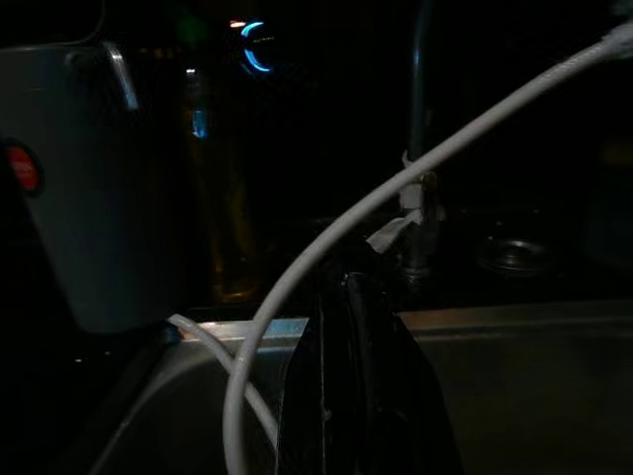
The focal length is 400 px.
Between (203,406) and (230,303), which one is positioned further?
(230,303)

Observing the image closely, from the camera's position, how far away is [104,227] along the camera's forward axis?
13.24 inches

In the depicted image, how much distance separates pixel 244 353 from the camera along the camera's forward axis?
0.25 metres

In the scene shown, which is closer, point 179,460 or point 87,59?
point 87,59

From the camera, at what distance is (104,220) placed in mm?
334

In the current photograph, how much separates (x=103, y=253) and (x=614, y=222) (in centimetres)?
48.9

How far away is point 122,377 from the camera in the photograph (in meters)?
0.34

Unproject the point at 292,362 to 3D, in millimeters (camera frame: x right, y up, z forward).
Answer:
(-5, -27, 80)

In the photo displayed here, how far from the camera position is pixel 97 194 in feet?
1.07

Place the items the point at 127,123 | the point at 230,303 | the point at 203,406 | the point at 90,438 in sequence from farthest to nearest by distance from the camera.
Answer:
the point at 230,303 → the point at 203,406 → the point at 127,123 → the point at 90,438

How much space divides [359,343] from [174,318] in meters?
0.36

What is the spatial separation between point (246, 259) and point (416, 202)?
0.18 metres

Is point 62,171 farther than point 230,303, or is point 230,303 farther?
point 230,303

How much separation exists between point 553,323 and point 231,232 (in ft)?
1.06

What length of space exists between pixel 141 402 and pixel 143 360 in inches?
1.55

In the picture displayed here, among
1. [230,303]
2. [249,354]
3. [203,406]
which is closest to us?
[249,354]

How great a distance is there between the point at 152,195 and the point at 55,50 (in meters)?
0.13

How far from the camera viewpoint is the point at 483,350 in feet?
1.24

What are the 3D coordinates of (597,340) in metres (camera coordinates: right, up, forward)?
(0.263, -0.104, 0.366)

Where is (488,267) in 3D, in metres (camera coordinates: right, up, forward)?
(0.183, -0.040, 0.421)

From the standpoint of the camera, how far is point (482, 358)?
1.248ft

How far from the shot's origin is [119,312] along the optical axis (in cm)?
36.6

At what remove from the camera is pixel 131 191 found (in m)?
0.34
